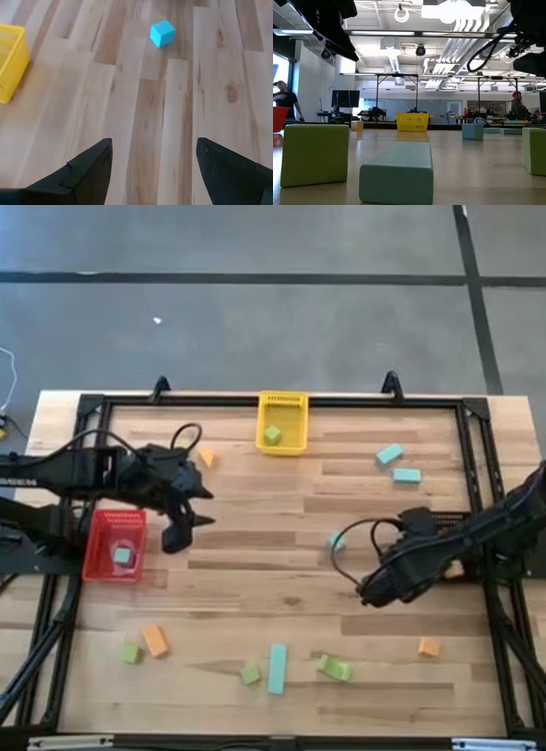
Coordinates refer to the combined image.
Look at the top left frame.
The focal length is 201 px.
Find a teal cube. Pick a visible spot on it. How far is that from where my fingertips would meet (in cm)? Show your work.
Where the fingertips would meet: at (157, 148), depth ~ 11.0 cm
Teal cube: at (162, 32), depth ~ 34.1 cm
Forward = object depth - fingertip depth = 34.1 - 11.0 = 23.1 cm
Right of the fingertips ~ 2.9 cm
Down from the fingertips ~ -15.7 cm
Distance = sqrt(forward**2 + right**2 + down**2) = sqrt(23.1**2 + 2.9**2 + (-15.7)**2) = 28.1 cm
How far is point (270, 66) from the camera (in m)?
0.36
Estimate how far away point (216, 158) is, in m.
0.09
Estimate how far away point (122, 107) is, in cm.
31.1
